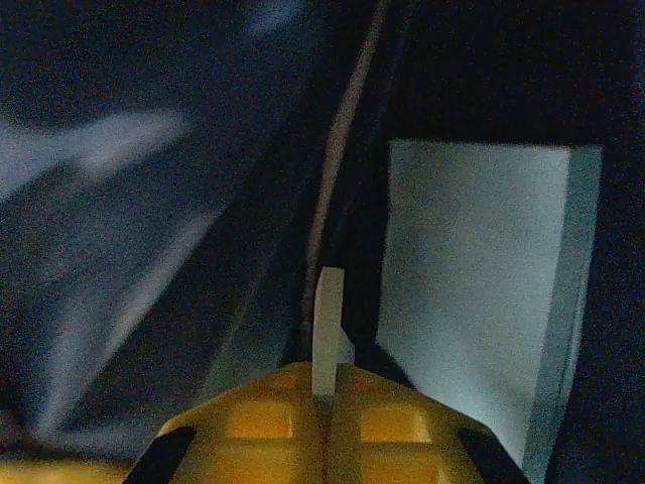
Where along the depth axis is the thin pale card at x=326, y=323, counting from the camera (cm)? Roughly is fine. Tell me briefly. The thin pale card at x=326, y=323 sits 8 centimetres from the camera.
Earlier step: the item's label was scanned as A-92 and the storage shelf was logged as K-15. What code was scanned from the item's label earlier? A-92
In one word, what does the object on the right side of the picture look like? box
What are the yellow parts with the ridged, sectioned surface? the gripper's fingers
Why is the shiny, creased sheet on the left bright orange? The shiny sheet on the left isn't orange; it's a dark bluish black.
